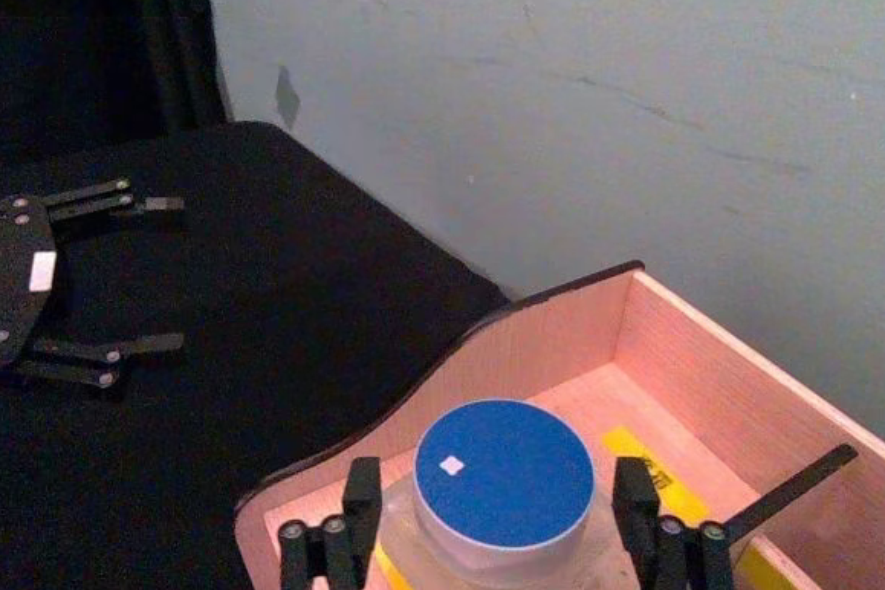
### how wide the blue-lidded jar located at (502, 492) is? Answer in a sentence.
From the image, the width of the blue-lidded jar located at (502, 492) is estimated at 4.4 centimetres.

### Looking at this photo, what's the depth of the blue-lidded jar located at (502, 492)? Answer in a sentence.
Along the camera's viewing axis, the blue-lidded jar located at (502, 492) is 14.7 centimetres out.

